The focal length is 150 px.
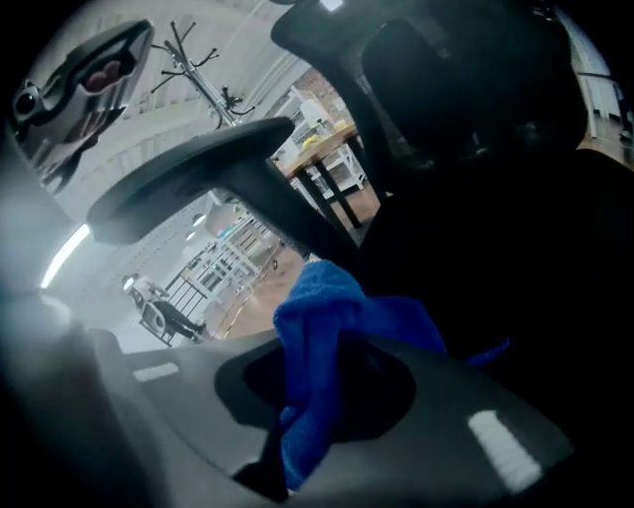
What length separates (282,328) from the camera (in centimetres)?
8.2

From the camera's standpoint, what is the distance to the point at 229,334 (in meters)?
1.255

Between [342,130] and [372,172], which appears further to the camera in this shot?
[342,130]

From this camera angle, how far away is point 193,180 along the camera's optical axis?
0.105 meters

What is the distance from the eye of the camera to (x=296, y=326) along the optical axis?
0.084 meters

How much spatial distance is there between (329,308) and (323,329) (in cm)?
1.4

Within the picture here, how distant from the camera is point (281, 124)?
0.476ft

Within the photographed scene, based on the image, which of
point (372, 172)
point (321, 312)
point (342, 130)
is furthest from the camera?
point (342, 130)

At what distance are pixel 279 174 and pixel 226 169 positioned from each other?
0.061 m

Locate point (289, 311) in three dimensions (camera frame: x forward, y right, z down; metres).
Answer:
(0.084, -0.016, 0.034)

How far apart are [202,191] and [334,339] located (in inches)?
7.09

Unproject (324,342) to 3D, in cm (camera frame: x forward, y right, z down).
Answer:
(8.4, 0.4, 5.4)

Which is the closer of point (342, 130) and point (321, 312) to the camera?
point (321, 312)

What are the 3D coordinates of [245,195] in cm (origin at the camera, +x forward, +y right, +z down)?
(14.7, -7.7, -6.3)

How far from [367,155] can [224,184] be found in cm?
24.9

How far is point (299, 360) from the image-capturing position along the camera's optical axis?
0.079 metres

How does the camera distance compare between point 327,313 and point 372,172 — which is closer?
point 327,313

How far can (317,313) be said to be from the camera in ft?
0.286

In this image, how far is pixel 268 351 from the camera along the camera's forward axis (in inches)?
2.68

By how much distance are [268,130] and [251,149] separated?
29 mm

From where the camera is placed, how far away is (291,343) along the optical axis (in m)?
0.080

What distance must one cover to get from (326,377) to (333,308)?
43mm

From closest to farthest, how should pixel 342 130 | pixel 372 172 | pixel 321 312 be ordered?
pixel 321 312 → pixel 372 172 → pixel 342 130
